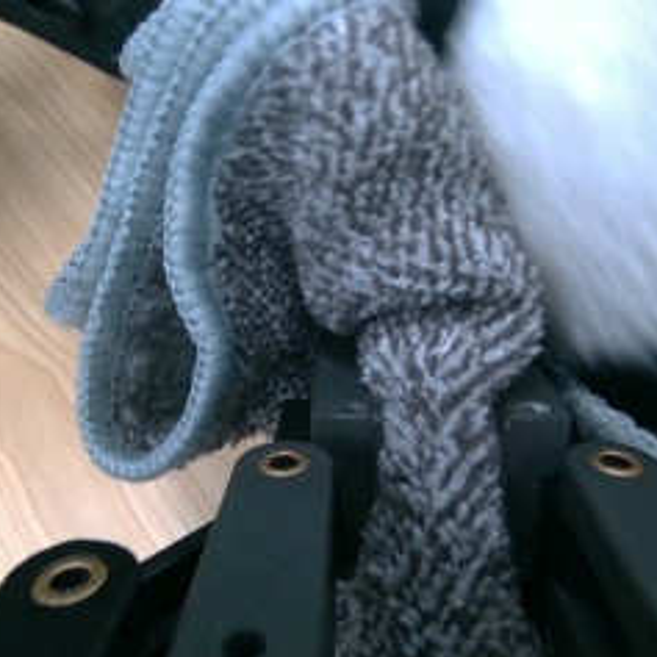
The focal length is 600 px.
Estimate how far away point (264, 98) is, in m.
0.08
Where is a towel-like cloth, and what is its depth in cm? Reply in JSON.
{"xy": [303, 214], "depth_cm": 8.2}
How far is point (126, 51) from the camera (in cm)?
12.8
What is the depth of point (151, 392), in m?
0.11
